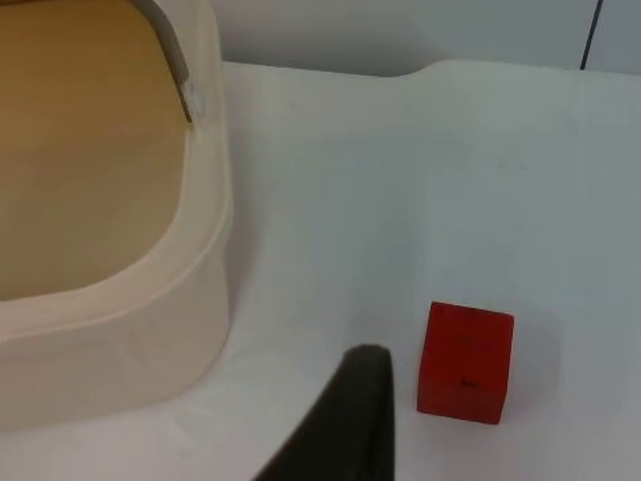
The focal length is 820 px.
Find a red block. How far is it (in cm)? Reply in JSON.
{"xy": [468, 339], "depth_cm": 47.2}
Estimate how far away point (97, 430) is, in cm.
48.1
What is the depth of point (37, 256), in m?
0.542
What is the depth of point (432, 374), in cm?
46.0
